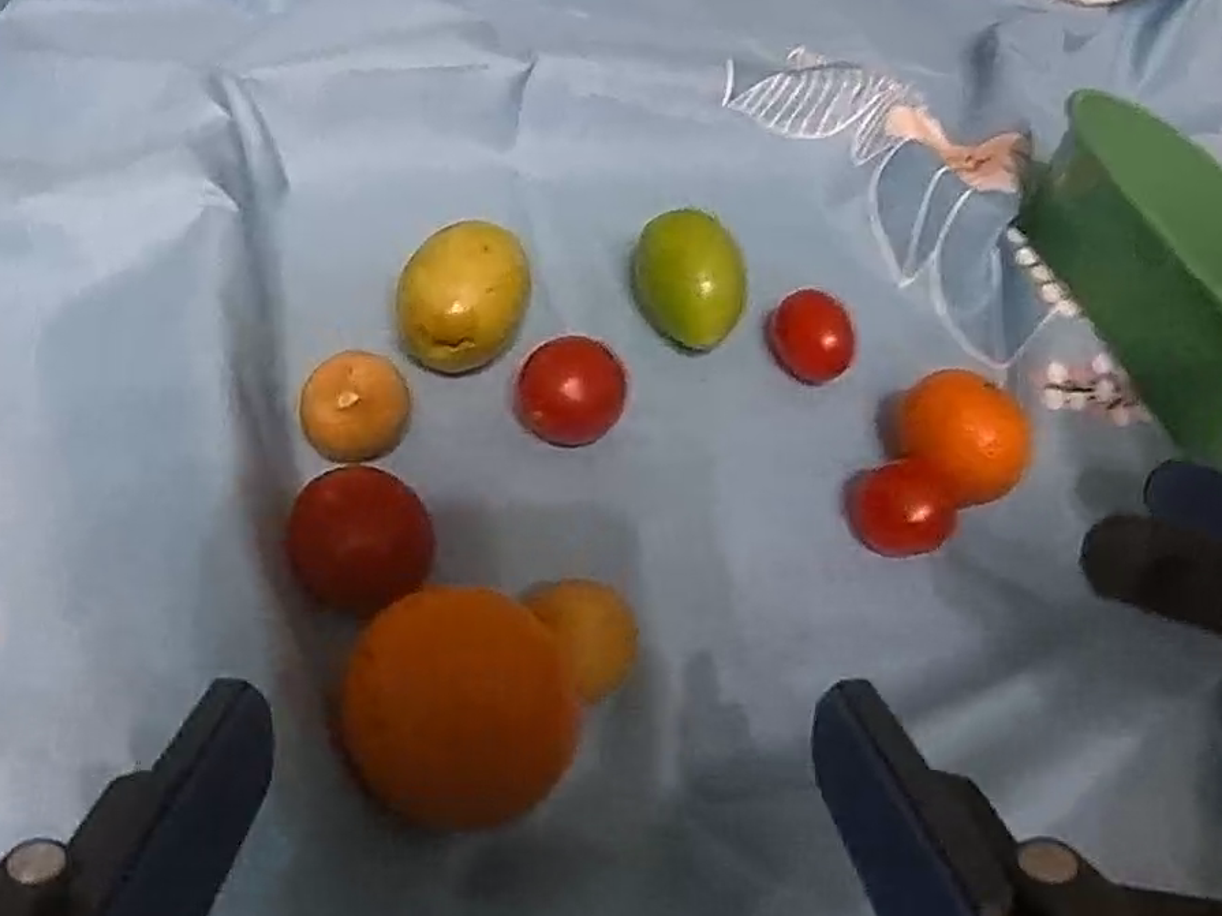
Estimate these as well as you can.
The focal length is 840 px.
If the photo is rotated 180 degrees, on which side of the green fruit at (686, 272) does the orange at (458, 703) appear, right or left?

right

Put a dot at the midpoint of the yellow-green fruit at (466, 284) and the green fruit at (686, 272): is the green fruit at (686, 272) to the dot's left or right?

right

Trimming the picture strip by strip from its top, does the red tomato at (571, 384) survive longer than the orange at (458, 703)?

no

